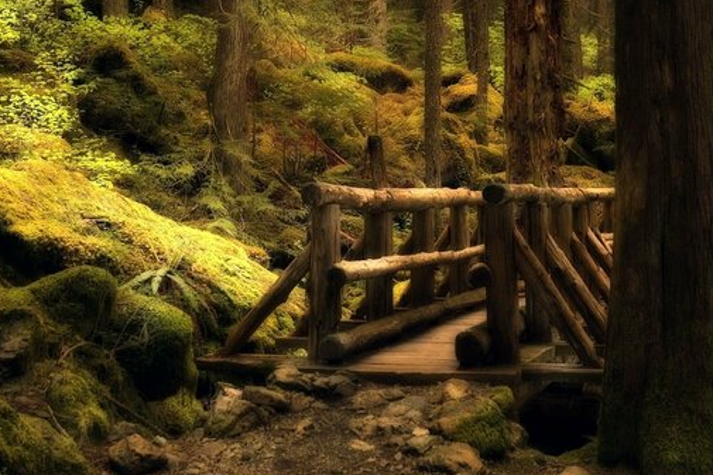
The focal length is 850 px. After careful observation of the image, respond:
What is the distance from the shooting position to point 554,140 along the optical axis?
42.0ft

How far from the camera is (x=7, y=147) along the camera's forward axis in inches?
421

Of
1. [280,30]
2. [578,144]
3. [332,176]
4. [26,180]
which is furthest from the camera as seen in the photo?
[578,144]

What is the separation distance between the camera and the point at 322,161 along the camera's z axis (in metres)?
17.7

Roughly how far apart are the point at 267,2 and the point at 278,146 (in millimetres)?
4526

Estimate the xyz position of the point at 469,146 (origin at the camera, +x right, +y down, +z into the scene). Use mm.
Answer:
(2717, -2193, 20552)

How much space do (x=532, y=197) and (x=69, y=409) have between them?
14.4 ft

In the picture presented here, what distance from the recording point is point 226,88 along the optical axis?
46.9ft

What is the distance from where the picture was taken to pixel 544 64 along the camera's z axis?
493 inches

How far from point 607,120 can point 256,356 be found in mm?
16365

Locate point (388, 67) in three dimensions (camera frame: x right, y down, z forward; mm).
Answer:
(888, -4661, 23323)

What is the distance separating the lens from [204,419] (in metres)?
6.64

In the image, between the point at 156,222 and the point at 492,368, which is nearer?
the point at 492,368

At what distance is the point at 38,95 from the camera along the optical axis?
12.2 m

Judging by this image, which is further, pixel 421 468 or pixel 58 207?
pixel 58 207

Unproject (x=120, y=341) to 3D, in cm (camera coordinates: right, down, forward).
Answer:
(-204, 90, 733)

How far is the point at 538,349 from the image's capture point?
824 cm

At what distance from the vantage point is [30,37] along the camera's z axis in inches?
574

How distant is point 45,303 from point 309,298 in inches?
87.2

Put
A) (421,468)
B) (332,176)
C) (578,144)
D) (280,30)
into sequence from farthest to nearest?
(578,144) → (332,176) → (280,30) → (421,468)

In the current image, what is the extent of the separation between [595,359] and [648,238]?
177 cm

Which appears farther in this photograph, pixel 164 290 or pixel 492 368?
pixel 164 290

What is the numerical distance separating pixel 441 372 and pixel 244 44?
9.13 m
